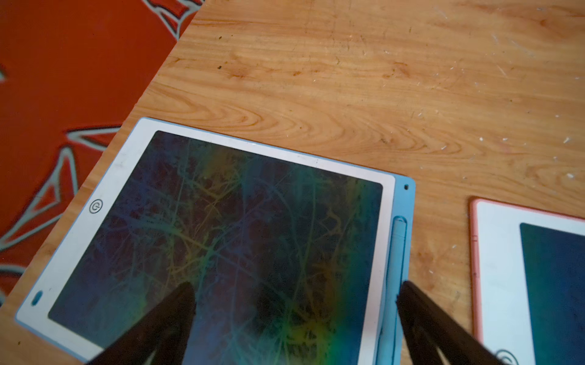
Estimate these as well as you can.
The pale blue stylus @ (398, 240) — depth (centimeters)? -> 15.2
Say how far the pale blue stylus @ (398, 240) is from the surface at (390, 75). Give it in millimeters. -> 160
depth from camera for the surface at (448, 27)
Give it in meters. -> 0.232
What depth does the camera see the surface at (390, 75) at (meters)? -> 0.215
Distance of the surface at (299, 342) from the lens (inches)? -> 5.4
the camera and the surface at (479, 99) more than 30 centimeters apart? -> no
